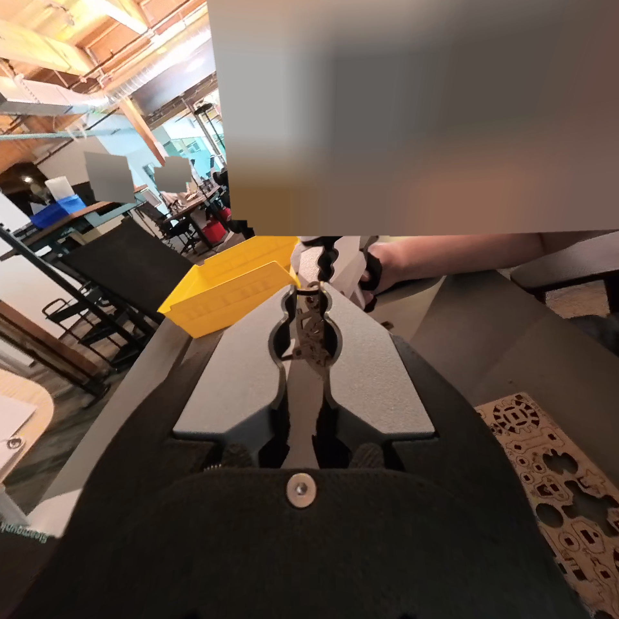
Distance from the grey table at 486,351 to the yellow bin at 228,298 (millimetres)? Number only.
429

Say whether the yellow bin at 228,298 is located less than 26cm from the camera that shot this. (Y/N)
N

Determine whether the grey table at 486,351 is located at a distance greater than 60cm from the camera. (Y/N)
N

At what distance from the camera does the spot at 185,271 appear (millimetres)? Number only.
1195

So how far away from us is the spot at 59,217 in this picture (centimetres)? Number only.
184.9

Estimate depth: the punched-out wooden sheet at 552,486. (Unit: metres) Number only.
0.181

